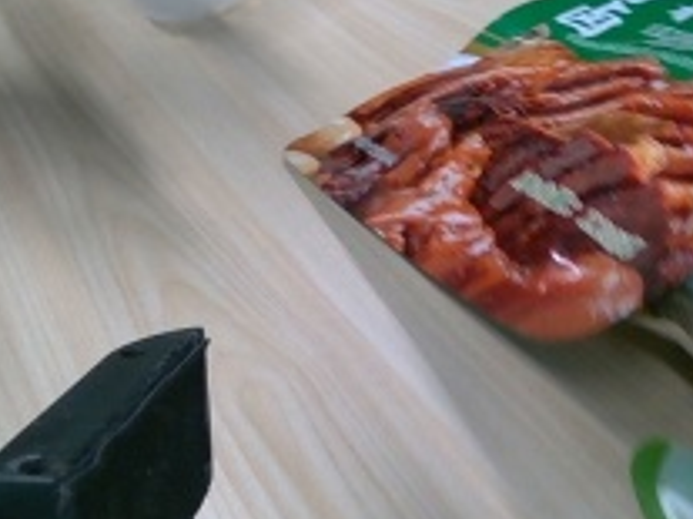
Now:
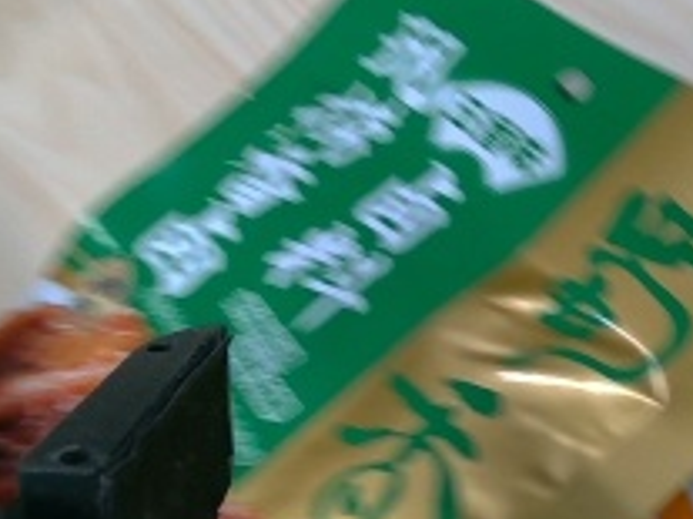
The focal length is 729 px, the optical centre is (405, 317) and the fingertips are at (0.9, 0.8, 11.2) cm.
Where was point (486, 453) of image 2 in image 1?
out of view
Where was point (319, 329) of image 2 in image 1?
out of view
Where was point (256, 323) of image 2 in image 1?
[667, 33]
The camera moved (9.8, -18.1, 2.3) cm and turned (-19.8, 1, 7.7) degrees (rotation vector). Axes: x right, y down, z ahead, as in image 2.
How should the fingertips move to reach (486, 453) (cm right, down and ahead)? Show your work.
Match in image 1: out of view, so can't triangulate
Estimated depth ≈ 14.3 cm
Right of the camera = (x - centre x) × depth / focal length = (486 - 405) × 14.3 / 729 = 1.6 cm
Down from the camera = (y - centre y) × depth / focal length = (453 - 317) × 14.3 / 729 = 2.7 cm
Offset = (right, down, depth) - fingertips = (1.6, 2.7, 14.3) - (0.9, 0.8, 11.2) = (0.7, 1.9, 3.1) cm
Would closing now pinch that exact spot? no
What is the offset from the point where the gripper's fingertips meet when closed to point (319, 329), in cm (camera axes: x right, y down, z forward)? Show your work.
Match in image 1: out of view, so can't triangulate
Estimated depth ≈ 16.5 cm
Right of the camera = (x - centre x) × depth / focal length = (319 - 405) × 16.5 / 729 = -1.9 cm
Down from the camera = (y - centre y) × depth / focal length = (329 - 317) × 16.5 / 729 = 0.3 cm
Offset = (right, down, depth) - fingertips = (-1.9, 0.3, 16.5) - (0.9, 0.8, 11.2) = (-2.8, -0.5, 5.3) cm
Would closing now pinch that exact spot? no
